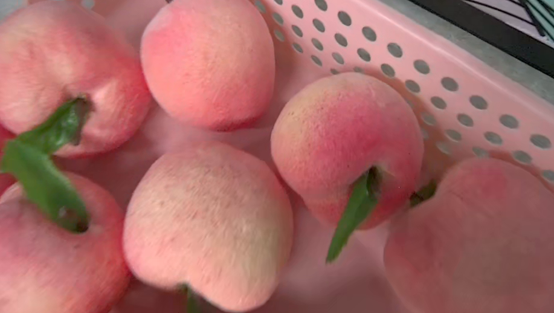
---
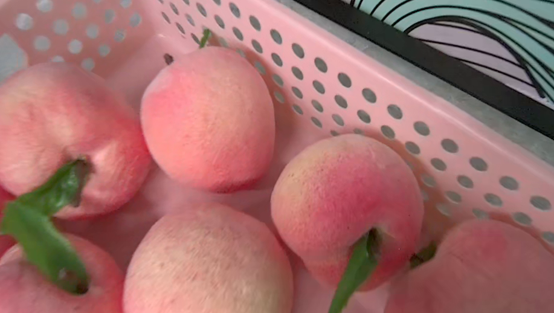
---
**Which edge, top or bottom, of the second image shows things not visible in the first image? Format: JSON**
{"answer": "top"}

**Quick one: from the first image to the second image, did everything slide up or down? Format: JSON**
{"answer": "down"}

